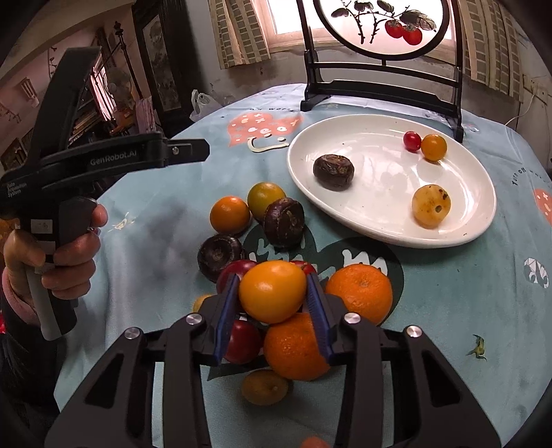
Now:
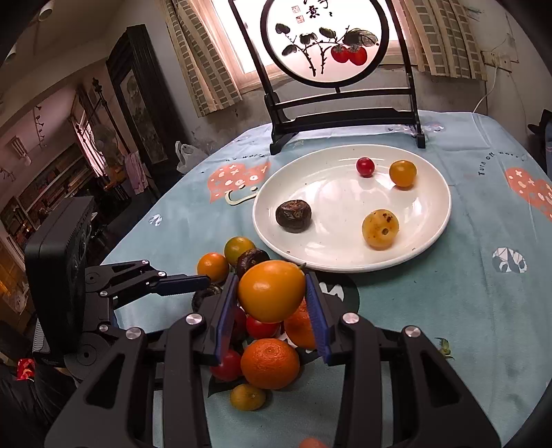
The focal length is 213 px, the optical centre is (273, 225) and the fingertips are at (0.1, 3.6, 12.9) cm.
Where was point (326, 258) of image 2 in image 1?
[371, 224]
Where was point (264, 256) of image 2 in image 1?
[299, 209]
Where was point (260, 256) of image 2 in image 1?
[295, 208]
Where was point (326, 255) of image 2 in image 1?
[370, 221]
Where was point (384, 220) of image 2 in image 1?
[440, 196]
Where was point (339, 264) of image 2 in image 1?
[384, 232]
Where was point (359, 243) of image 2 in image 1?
[405, 215]
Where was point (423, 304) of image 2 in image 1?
[464, 297]
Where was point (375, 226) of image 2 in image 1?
[430, 200]
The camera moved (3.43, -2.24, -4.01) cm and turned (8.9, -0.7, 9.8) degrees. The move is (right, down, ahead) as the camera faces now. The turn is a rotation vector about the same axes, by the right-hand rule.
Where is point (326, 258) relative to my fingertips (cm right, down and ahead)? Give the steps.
Same point in image 1: (371, 224)
Lens distortion: too large to triangulate
Estimated depth ≈ 20.9 cm
Right of the camera ≈ 5.4 cm
Down from the camera ≈ 3.4 cm
Offset = (right, down, depth) - fingertips = (5.4, 3.4, 20.9) - (0.1, 3.6, 12.9) = (5.3, -0.2, 8.0) cm
Between the fingers? no
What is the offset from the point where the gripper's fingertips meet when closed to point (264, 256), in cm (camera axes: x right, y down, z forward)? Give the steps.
Same point in image 1: (299, 209)
Lens distortion: small
With the camera's turn undone = (299, 209) rotated by (-8.9, 0.7, -9.8) degrees = (301, 238)
Shift in x = 301 - 264 = 37 px
Pixels from centre = 301 - 273 = 28 px
Depth = (focal length · move right - pixels from centre · move ahead) / shift = (213 · 3.43 - 28 · (-4.01)) / 37 = (730.59 - (-112.28)) / 37 = 842.87 / 37 = 22.8 cm
Right of the camera = (x - centre x) · depth / focal length = (264 - 273) · 22.8 / 213 = -1.0 cm
Down from the camera = (y - centre y) · depth / focal length = (256 - 225) · 22.8 / 213 = 3.3 cm
Offset = (right, down, depth) - fingertips = (-1.0, 3.3, 22.8) - (0.1, 3.6, 12.9) = (-1.1, -0.3, 9.9) cm
Between the fingers? no
